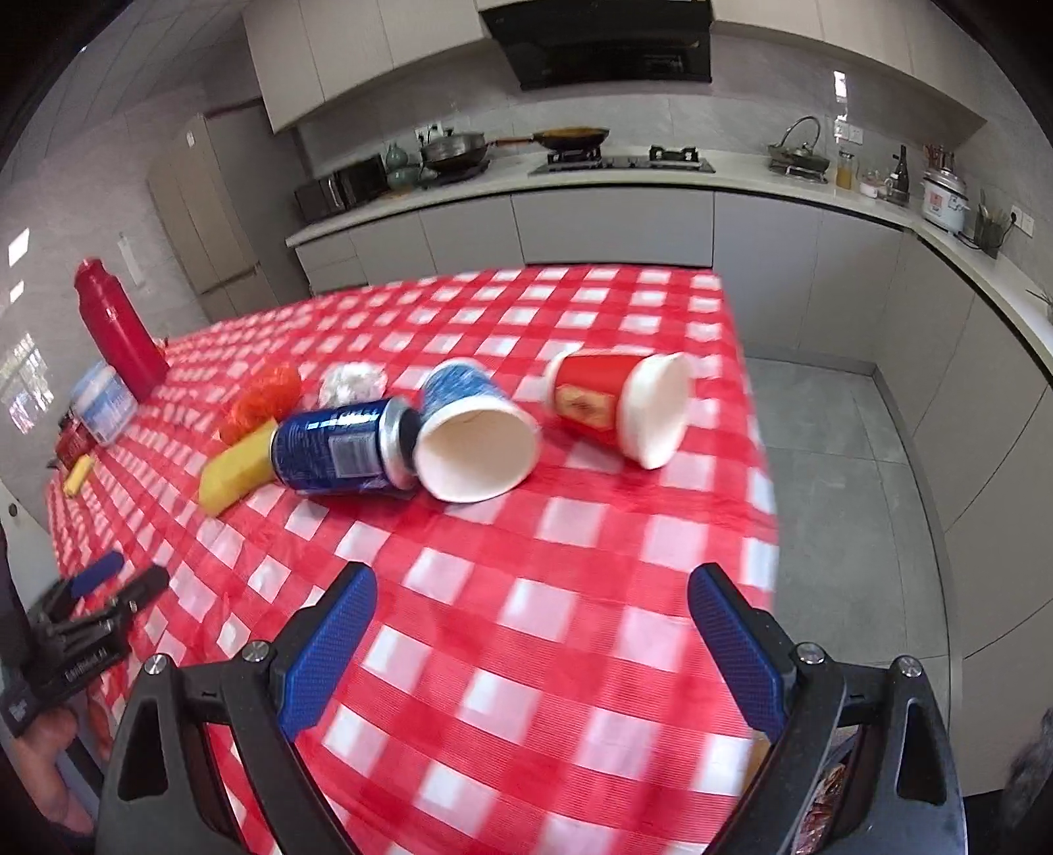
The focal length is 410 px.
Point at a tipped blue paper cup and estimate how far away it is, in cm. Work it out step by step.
Location: (474, 441)
Edges: (422, 483), (506, 396)
Size in pixels = √((506 − 422)² + (483 − 396)²) = 121 px
Actual size ≈ 7.2 cm
Depth = focal length × actual size ÷ size in pixels = 410 × 7.2 ÷ 121 = 24.4 cm
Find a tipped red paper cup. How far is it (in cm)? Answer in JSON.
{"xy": [619, 408], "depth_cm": 22.0}
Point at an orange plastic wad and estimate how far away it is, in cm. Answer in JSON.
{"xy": [264, 395], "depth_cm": 32.7}
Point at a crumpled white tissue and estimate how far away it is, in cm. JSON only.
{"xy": [353, 385], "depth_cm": 31.2}
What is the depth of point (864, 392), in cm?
133.6
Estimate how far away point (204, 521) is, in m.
0.290
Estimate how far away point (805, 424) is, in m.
1.299
